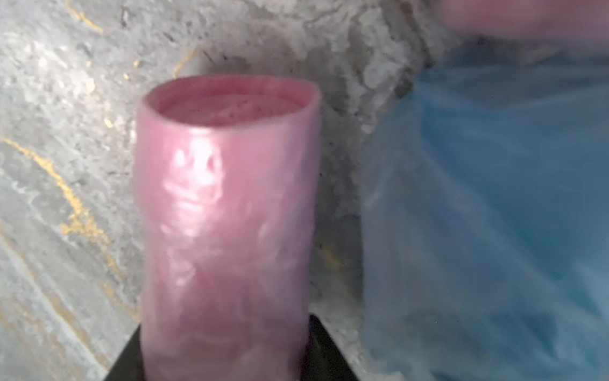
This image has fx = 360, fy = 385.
* **point [149, 29] depth (inches):** 2.9
* **est. distance point [86, 354] to point [366, 117] (inches):** 4.2
* **closer one (point [78, 350], point [320, 20]):** point [320, 20]
* **point [366, 117] camera distance (inches):** 3.6
* **measured depth of point [86, 354] (inches):** 4.3
* **est. distance point [26, 220] to point [149, 29] (inches):** 2.4
* **point [63, 257] depth (from camera) (inches):** 3.7
